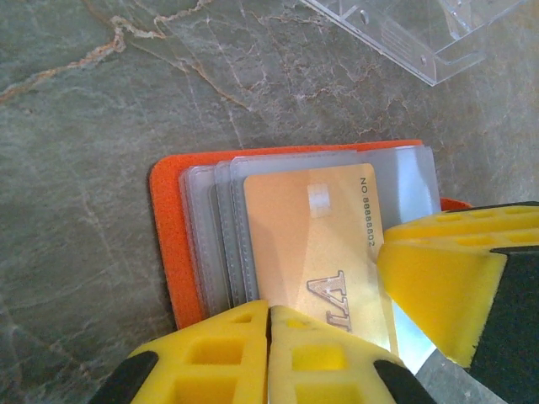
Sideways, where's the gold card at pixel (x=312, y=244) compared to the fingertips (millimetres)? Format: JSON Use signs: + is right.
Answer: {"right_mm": 13}
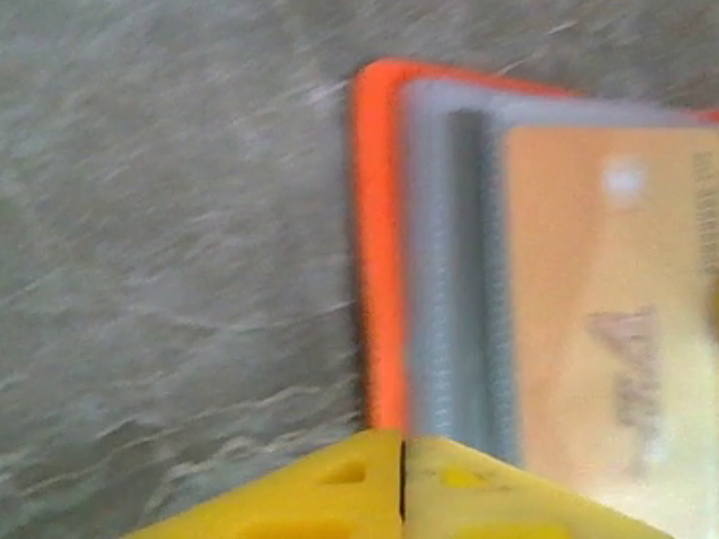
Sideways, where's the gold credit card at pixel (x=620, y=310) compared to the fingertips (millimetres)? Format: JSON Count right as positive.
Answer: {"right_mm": 39}
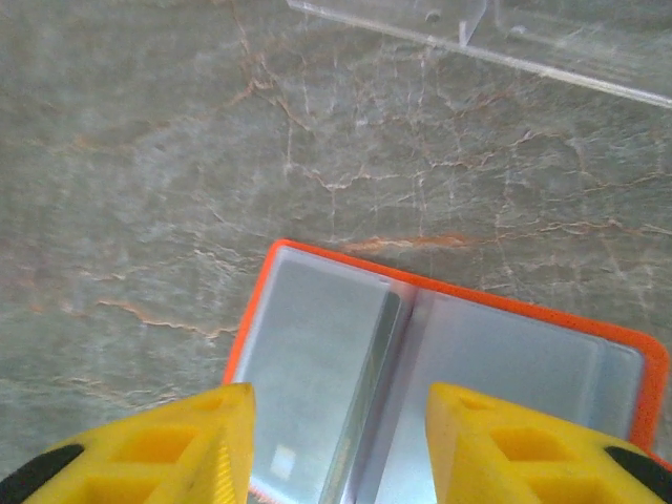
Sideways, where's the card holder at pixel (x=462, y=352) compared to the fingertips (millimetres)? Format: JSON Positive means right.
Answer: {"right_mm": 39}
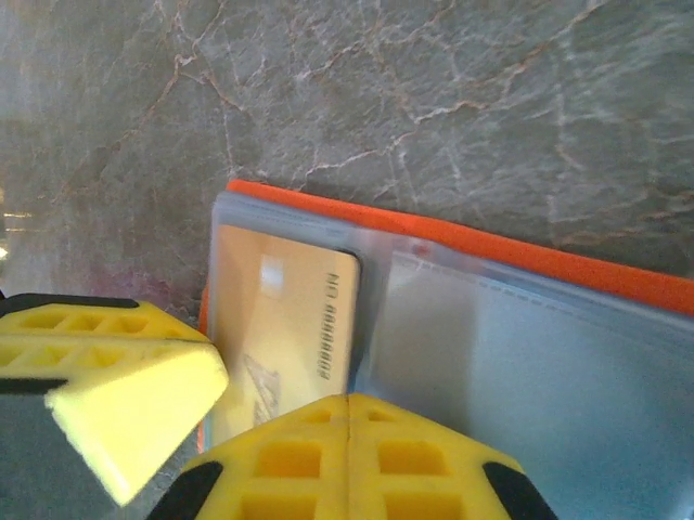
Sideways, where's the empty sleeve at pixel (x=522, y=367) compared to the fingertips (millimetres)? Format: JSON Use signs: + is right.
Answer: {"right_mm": 31}
